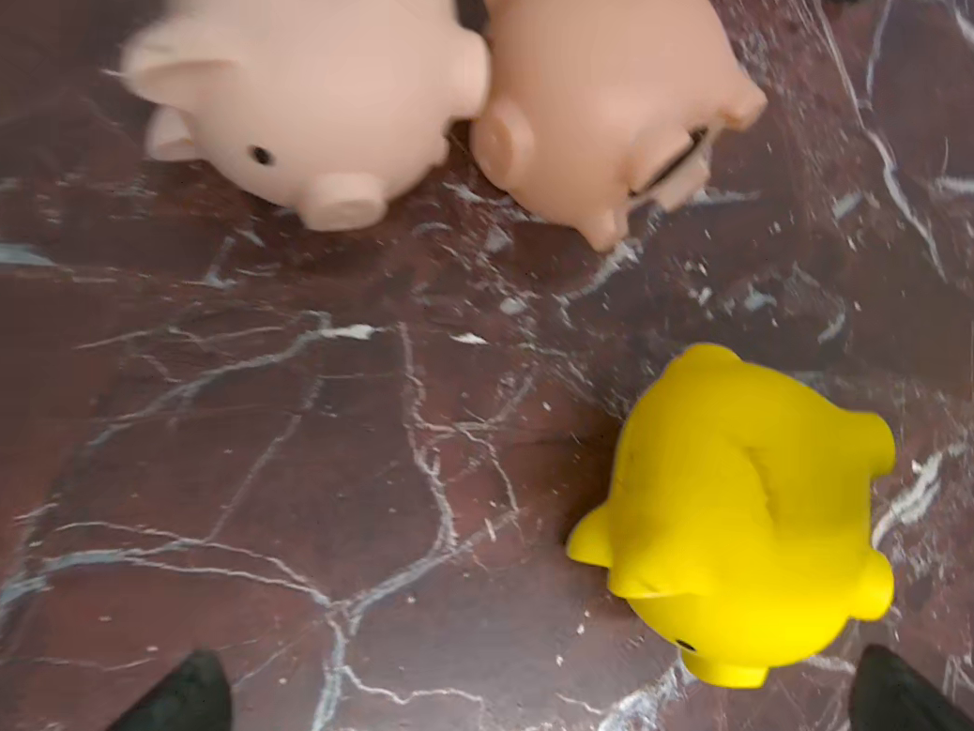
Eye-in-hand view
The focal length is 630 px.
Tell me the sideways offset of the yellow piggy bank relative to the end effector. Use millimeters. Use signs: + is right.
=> 68
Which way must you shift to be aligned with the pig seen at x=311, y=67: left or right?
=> left
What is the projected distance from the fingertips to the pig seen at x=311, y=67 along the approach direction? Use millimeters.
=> 140
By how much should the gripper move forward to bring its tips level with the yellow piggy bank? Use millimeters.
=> 104
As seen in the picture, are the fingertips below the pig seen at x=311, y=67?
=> yes
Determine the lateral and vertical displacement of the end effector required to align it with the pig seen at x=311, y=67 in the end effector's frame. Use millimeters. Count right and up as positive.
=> (-68, 65)
